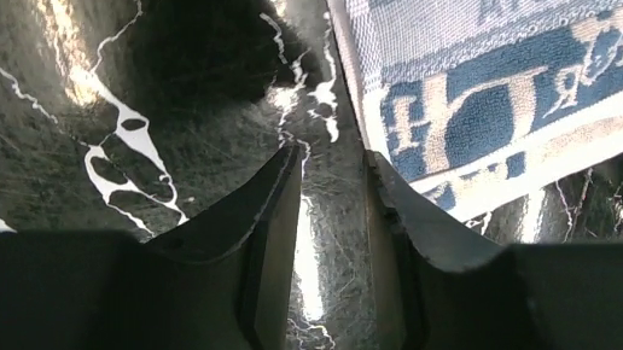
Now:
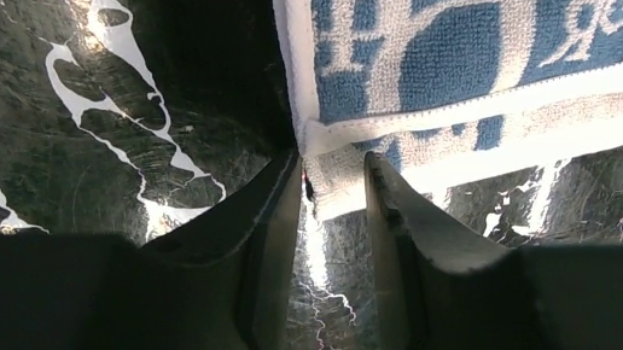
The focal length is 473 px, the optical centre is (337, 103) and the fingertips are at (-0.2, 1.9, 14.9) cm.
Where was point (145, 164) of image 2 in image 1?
[157, 228]
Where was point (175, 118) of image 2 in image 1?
[180, 193]
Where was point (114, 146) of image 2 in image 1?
[133, 216]
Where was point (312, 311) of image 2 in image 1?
[296, 342]
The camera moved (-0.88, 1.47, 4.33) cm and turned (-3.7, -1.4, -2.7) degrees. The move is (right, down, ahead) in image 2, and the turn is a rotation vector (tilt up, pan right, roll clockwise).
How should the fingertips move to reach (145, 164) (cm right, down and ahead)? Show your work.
Match in image 1: (157, 228)
Lens distortion: small
Corrected for the turn = (157, 228) rotated by (3.7, 1.4, 2.7) degrees = (168, 187)
Shift in x = 168 - 145 = 23 px
Pixels from centre = 168 - 337 = -169 px
Depth = (focal length · move right - pixels from centre · move ahead) / shift = (473 · (-0.88) - (-169) · 4.33) / 23 = (-416.24 - (-731.77)) / 23 = 315.53 / 23 = 13.7 cm
Right of the camera = (x - centre x) · depth / focal length = (145 - 337) · 13.7 / 473 = -5.6 cm
Down from the camera = (y - centre y) · depth / focal length = (164 - 103) · 13.7 / 473 = 1.8 cm
From the fingertips = (right, down, depth) - fingertips = (-5.6, 1.8, 13.7) - (-0.2, 1.9, 14.9) = (-5.4, -0.1, -1.2) cm
Between the fingers? no
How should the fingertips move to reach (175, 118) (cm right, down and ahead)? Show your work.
Match in image 1: (180, 193)
Lens distortion: small
Corrected for the turn = (180, 193) rotated by (3.7, 1.4, 2.7) degrees = (191, 154)
Shift in y = 154 - 118 = 36 px
Pixels from centre = 154 - 103 = 51 px
Depth = (focal length · move down - pixels from centre · move ahead) / shift = (473 · 1.47 - 51 · 4.33) / 36 = (695.31 - 220.83) / 36 = 474.48 / 36 = 13.2 cm
Right of the camera = (x - centre x) · depth / focal length = (175 - 337) · 13.2 / 473 = -4.5 cm
Down from the camera = (y - centre y) · depth / focal length = (118 - 103) · 13.2 / 473 = 0.4 cm
From the fingertips = (right, down, depth) - fingertips = (-4.5, 0.4, 13.2) - (-0.2, 1.9, 14.9) = (-4.3, -1.5, -1.7) cm
Between the fingers? no
